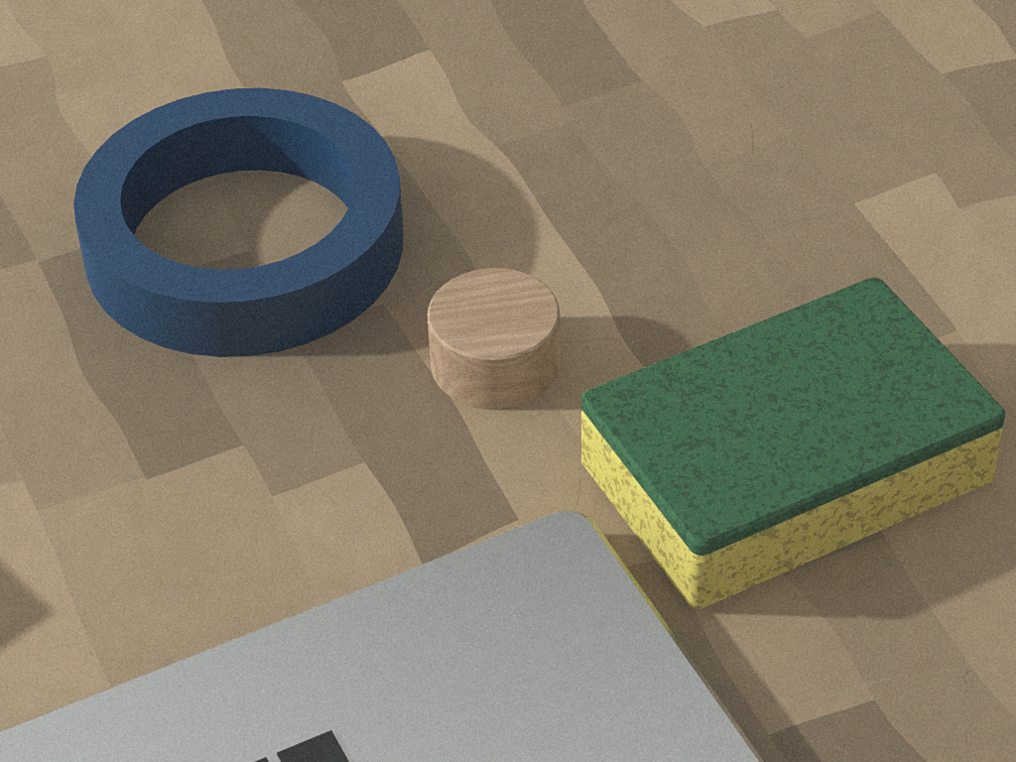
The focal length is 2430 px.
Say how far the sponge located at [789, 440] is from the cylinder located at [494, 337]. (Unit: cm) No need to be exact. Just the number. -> 10
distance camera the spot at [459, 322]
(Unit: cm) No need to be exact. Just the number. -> 75
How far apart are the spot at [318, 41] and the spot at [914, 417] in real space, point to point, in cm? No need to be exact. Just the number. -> 29
